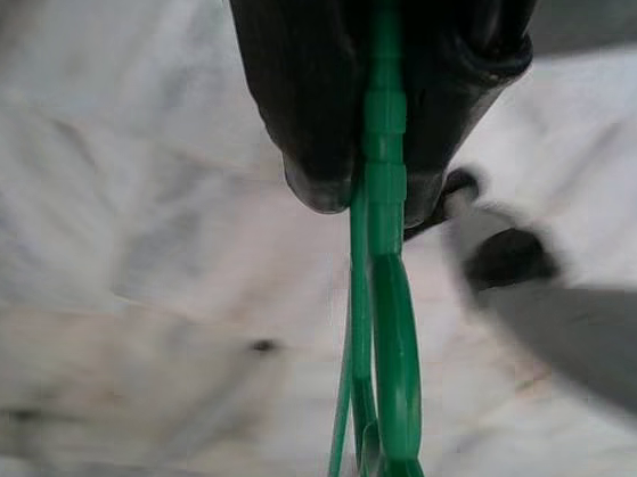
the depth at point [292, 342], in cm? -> Its depth is about 82.6 cm.
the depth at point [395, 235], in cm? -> Its depth is about 6.7 cm.
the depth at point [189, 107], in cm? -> Its depth is about 65.9 cm.
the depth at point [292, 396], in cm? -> Its depth is about 86.0 cm.
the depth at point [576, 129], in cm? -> Its depth is about 72.4 cm.
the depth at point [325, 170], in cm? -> Its depth is about 7.4 cm.
